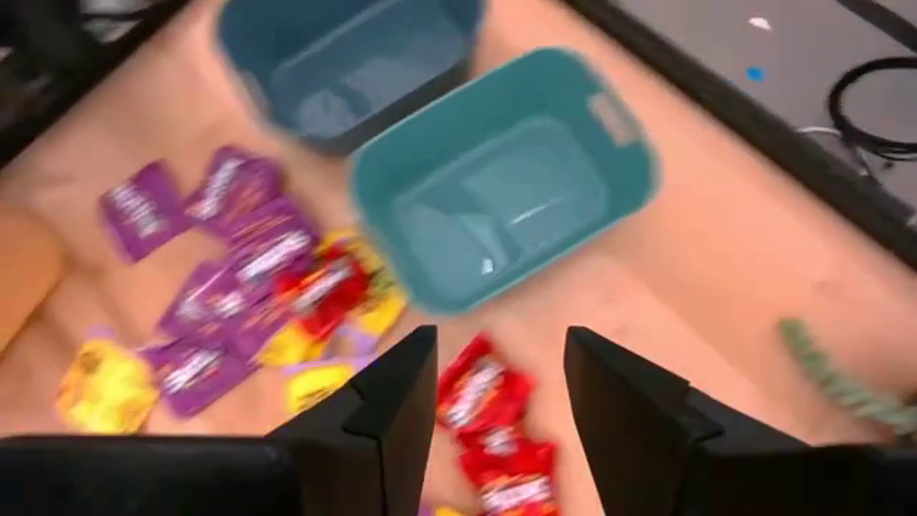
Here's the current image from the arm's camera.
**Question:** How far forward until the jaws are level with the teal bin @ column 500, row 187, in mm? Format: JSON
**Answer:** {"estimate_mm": 308}

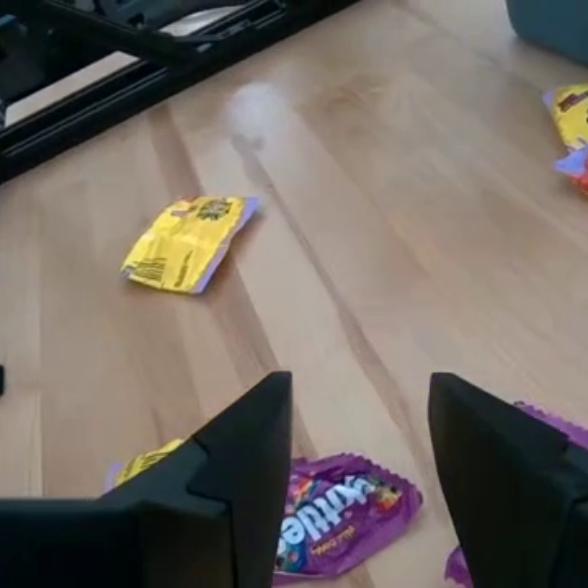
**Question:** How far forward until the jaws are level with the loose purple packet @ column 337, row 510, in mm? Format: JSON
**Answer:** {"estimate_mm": 71}

